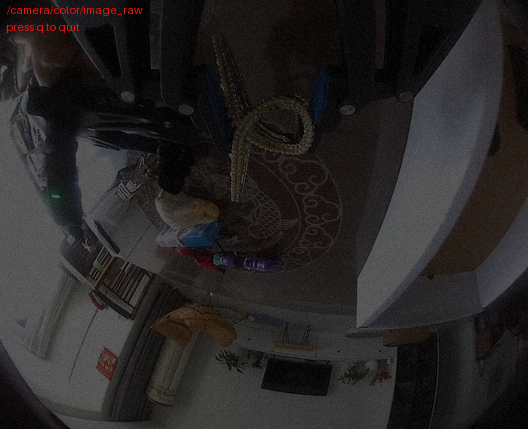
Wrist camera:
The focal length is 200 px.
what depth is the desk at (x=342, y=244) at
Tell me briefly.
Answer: 0.285 meters, roughly.
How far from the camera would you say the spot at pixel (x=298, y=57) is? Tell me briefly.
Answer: Roughly 0.146 meters.
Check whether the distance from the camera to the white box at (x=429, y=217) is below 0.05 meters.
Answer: no
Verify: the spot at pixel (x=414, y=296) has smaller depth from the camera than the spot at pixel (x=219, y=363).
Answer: yes
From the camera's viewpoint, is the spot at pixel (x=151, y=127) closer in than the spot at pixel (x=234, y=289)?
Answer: yes
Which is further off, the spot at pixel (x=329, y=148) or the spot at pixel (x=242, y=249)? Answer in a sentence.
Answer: I'd go with the spot at pixel (x=242, y=249).
